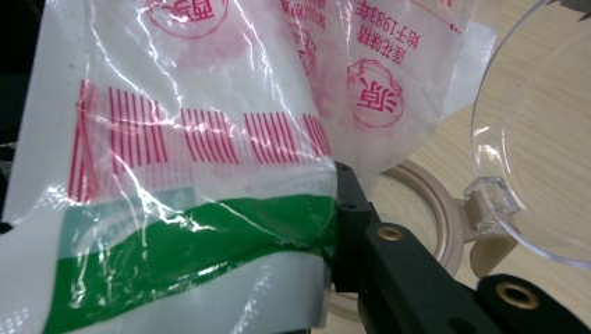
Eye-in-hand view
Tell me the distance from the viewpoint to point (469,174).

24.7 centimeters

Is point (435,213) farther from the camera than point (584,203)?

no

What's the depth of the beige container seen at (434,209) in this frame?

13.6 centimeters

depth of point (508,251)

14.4 centimeters

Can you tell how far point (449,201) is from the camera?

13.5 centimeters

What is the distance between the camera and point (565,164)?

24.1 centimeters

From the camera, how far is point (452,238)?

12.5 centimeters

